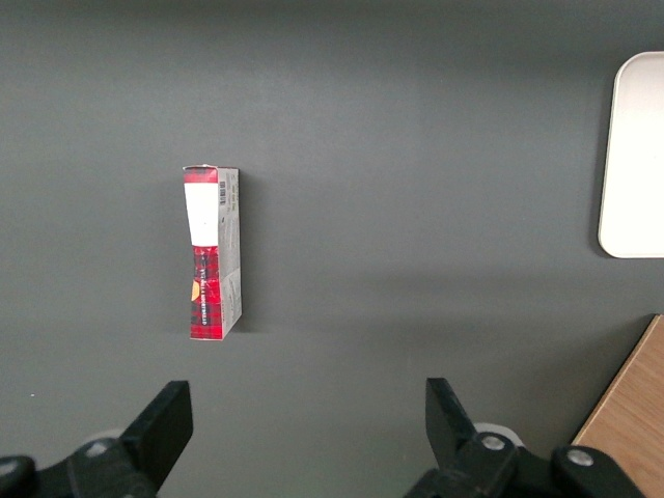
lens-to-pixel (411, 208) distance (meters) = 0.54
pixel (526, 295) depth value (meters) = 0.56
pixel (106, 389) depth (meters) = 0.58
